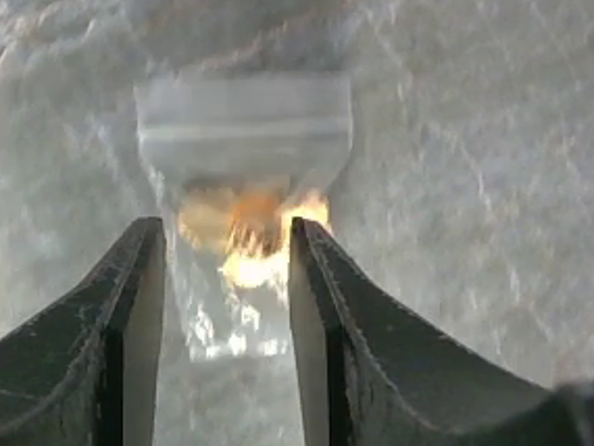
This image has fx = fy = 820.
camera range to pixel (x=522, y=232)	17.3 centimeters
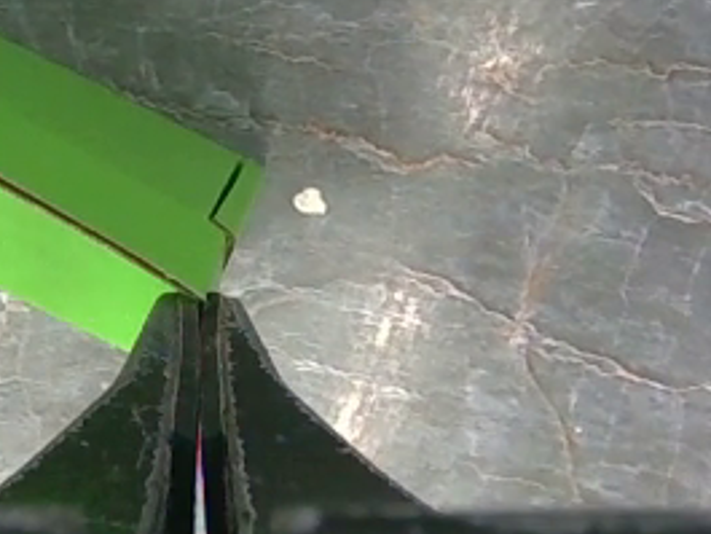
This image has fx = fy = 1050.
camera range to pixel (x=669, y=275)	24.2 centimeters
